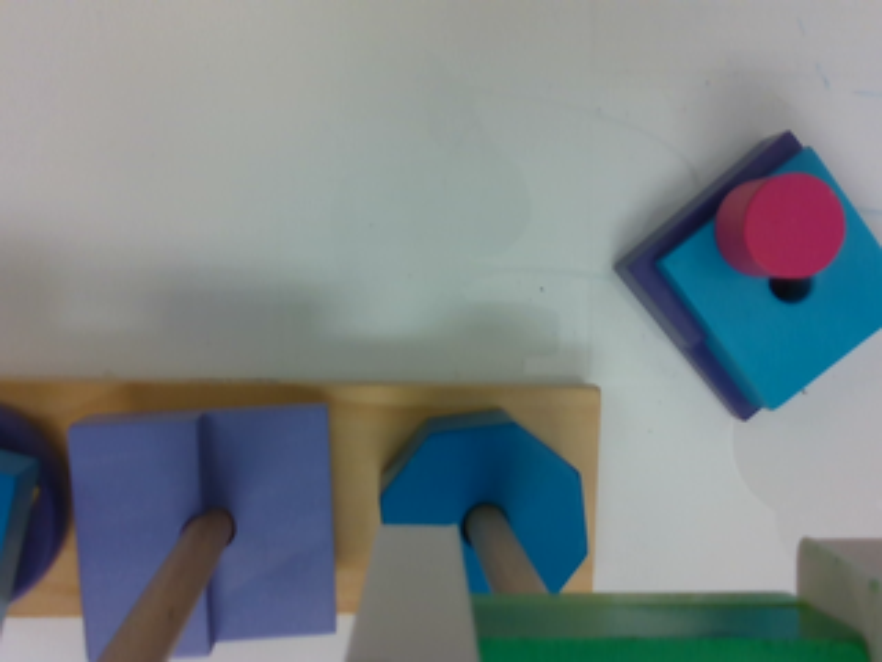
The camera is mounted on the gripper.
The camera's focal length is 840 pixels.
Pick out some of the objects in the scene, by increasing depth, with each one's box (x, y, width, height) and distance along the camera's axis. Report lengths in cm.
- blue square block: [0, 450, 39, 173], 25.6 cm
- purple rectangular block: [69, 414, 143, 245], 27.4 cm
- purple square block: [69, 405, 267, 254], 27.4 cm
- purple rectangular block: [201, 405, 135, 235], 28.6 cm
- pink cylinder: [717, 174, 129, 105], 28.6 cm
- blue octagonal block: [380, 411, 207, 182], 29.2 cm
- purple round block: [0, 405, 69, 194], 30.0 cm
- blue square block: [659, 149, 223, 259], 31.5 cm
- wooden peg board: [0, 381, 601, 234], 31.8 cm
- purple square block: [615, 132, 187, 287], 32.1 cm

